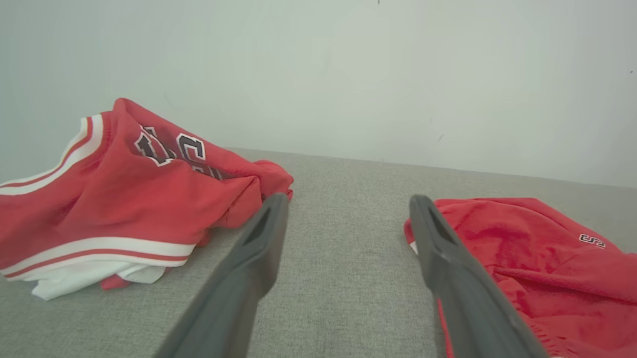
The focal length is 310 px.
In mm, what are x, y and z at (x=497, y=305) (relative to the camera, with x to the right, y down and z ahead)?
(40, 28, 63)

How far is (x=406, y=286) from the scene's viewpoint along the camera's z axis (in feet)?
0.824

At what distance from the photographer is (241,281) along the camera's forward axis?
0.247 feet

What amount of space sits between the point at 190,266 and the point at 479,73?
0.637 metres

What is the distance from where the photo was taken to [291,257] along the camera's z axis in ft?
0.899

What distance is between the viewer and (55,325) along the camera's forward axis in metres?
0.214

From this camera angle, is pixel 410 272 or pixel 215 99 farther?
pixel 215 99

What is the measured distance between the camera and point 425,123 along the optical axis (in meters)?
0.659

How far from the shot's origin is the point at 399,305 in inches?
9.30

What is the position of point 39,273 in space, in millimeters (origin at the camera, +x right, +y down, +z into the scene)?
(-217, 73, 234)

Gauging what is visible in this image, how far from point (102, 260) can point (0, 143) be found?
0.763 metres

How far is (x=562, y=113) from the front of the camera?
63.9 cm

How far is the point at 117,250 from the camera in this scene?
0.229 metres

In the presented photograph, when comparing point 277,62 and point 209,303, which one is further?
point 277,62

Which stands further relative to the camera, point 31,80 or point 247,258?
point 31,80

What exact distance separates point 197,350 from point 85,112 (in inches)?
31.37

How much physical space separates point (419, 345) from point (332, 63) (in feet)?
1.770

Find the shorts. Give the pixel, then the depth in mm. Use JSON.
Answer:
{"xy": [562, 270], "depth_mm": 238}
